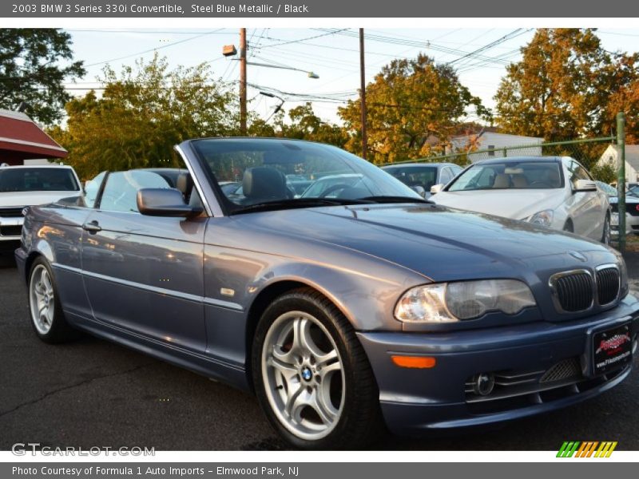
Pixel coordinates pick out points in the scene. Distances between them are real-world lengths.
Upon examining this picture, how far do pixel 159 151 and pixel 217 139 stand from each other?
1959cm

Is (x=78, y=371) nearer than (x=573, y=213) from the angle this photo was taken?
Yes

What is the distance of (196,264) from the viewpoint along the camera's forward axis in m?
3.55

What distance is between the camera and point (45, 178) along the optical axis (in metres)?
12.8

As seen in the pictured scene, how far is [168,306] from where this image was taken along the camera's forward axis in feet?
12.3

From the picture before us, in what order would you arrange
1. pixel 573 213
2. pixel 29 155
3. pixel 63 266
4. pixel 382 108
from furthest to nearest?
1. pixel 382 108
2. pixel 29 155
3. pixel 573 213
4. pixel 63 266

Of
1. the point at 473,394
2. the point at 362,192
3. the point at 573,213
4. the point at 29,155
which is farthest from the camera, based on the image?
the point at 29,155

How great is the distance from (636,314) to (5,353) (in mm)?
4194

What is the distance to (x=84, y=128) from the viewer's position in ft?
74.9

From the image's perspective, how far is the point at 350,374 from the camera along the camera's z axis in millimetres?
2787

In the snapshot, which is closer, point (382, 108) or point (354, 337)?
point (354, 337)

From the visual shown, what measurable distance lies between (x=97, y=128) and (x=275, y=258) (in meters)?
21.1

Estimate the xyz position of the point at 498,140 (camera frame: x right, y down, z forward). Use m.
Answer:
(18.13, -9.97, 70.19)

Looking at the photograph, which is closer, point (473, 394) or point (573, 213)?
point (473, 394)

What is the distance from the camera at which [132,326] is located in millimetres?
4141

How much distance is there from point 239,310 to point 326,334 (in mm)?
505

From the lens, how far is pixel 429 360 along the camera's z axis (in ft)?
8.64

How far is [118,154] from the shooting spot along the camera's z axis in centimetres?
2255

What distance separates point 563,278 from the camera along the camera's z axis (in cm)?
298

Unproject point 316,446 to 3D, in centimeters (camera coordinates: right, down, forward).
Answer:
(-1, 88, 295)

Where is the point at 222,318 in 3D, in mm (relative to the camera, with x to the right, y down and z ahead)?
(-477, 390, 3410)

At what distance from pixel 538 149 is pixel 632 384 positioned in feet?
177

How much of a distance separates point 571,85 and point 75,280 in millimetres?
48330
